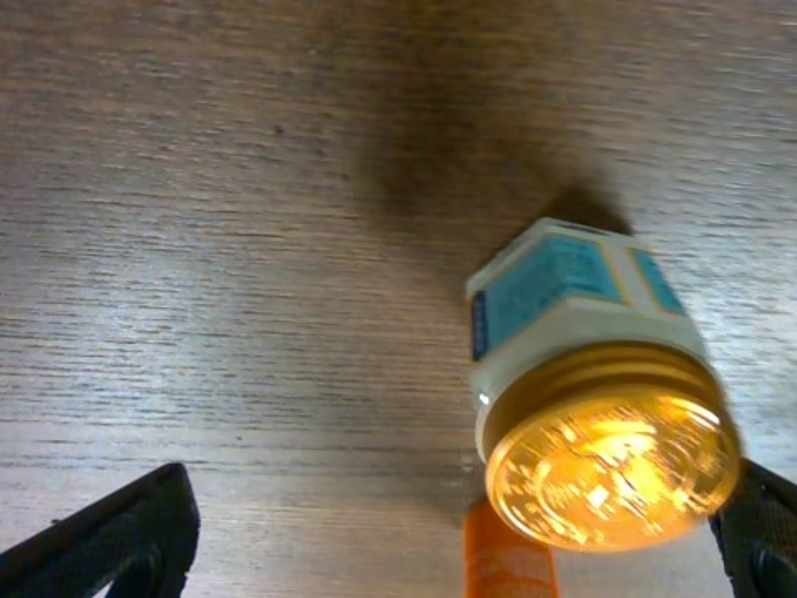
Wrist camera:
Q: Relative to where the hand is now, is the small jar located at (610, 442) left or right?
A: Right.
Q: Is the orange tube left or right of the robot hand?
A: Right.
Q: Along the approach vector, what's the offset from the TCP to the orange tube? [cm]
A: 3.0 cm.
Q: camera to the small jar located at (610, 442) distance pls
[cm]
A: 7.6 cm.
